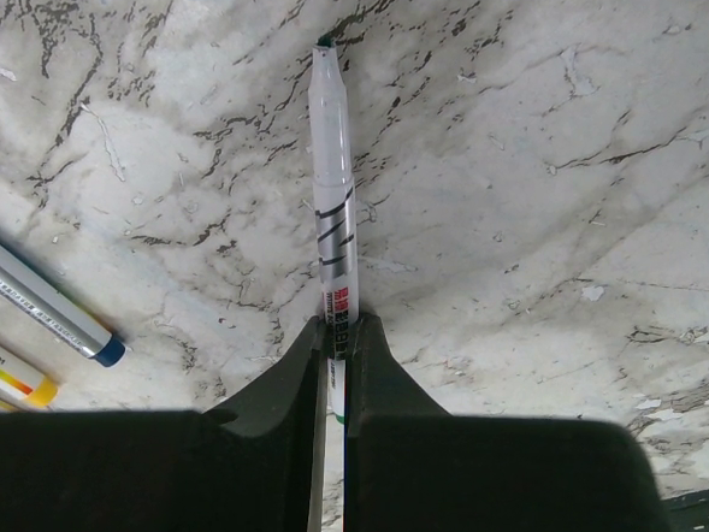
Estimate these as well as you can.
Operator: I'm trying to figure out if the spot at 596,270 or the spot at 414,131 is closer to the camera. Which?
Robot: The spot at 414,131
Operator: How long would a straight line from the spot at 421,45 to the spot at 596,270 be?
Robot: 7.9 centimetres
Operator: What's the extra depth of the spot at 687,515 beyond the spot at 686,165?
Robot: 12.0 centimetres
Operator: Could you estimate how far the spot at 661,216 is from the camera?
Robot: 11.8 centimetres
